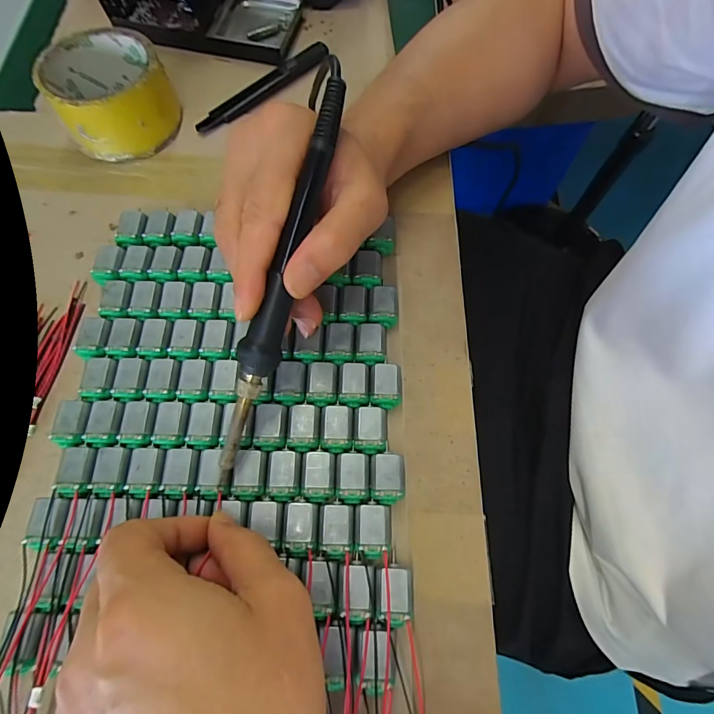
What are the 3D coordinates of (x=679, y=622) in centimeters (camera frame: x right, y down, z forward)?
(19.3, 15.9, 24.1)

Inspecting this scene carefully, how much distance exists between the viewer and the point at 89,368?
245mm

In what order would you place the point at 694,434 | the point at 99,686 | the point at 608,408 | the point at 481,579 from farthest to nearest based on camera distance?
the point at 608,408
the point at 694,434
the point at 481,579
the point at 99,686

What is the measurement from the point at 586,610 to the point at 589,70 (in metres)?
0.431

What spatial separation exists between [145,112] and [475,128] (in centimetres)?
24.4

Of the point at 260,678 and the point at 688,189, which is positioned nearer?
the point at 260,678

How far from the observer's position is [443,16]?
283mm

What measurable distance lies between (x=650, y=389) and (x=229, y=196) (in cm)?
28.5

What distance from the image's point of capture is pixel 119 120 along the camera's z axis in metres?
0.291

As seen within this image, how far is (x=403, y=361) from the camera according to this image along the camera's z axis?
0.862ft

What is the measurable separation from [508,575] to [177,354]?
0.314 metres

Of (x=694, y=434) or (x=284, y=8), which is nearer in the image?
(x=694, y=434)

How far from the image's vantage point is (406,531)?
0.750 ft

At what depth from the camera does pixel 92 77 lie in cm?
32.8

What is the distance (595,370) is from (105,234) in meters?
0.374

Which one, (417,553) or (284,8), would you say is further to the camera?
(284,8)

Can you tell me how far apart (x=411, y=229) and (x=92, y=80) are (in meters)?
0.289

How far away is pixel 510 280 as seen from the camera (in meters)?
0.417

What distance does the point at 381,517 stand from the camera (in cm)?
21.7

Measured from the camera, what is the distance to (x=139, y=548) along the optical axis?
15.4 centimetres

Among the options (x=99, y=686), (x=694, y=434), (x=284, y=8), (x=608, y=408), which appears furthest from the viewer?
(x=284, y=8)

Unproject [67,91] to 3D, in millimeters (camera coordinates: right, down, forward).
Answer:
(-227, -207, 315)

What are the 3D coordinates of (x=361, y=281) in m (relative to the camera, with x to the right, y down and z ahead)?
(0.003, -0.050, 0.266)
